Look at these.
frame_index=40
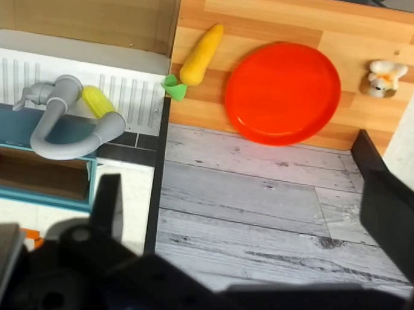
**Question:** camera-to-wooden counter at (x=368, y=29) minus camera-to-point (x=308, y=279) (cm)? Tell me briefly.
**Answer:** Looks like 14.5 centimetres.

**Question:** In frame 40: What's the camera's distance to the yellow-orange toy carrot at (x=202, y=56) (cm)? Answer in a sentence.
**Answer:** The camera is 66.1 centimetres from the yellow-orange toy carrot at (x=202, y=56).

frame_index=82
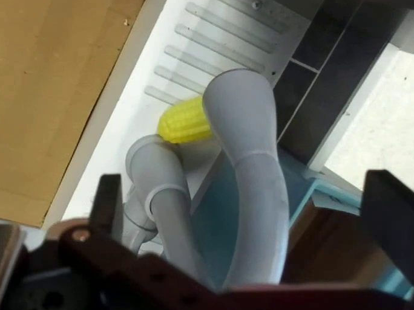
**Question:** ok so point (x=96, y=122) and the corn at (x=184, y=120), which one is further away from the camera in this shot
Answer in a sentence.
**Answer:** It's point (x=96, y=122).

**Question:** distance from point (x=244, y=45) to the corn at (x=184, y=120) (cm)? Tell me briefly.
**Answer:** ~8.3 centimetres

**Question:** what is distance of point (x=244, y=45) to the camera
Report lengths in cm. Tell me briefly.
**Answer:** 37.3 centimetres or so.

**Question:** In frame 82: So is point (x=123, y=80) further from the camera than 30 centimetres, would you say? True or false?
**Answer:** true

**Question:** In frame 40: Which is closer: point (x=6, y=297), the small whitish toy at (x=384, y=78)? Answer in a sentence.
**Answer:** Point (x=6, y=297) is closer.

